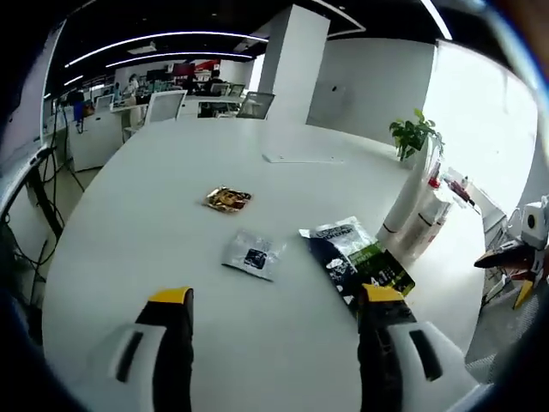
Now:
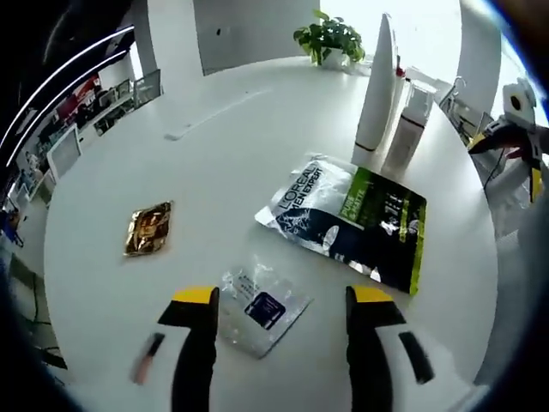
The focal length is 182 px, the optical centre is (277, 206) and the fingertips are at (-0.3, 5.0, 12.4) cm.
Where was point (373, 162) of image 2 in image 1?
[390, 242]
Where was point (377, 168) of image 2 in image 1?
[390, 247]
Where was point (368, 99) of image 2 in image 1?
[400, 195]
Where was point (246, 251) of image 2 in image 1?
[283, 242]
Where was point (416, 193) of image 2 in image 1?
[409, 276]
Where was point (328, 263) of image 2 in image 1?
[325, 274]
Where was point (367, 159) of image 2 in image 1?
[387, 238]
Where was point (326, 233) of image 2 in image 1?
[333, 260]
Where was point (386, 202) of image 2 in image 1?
[383, 269]
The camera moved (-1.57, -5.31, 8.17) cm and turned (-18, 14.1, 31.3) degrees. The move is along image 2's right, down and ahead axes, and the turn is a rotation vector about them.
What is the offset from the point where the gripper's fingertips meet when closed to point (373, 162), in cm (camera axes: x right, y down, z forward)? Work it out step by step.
Same point in image 1: (390, 242)
Lens distortion: too large to triangulate
Depth ≈ 18.5 cm
Right of the camera ≈ 11.1 cm
Down from the camera ≈ -5.0 cm
From the fingertips = (right, down, depth) - fingertips = (11.1, -5.0, 18.5) - (-0.3, 5.0, 12.4) = (11.4, -10.0, 6.1) cm
Between the fingers? no
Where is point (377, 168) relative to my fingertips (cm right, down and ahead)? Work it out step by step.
Same point in image 1: (390, 247)
Lens distortion: too large to triangulate
Depth ≈ 19.0 cm
Right of the camera ≈ 11.8 cm
Down from the camera ≈ -4.5 cm
From the fingertips = (right, down, depth) - fingertips = (11.8, -4.5, 19.0) - (-0.3, 5.0, 12.4) = (12.1, -9.5, 6.6) cm
Between the fingers? no
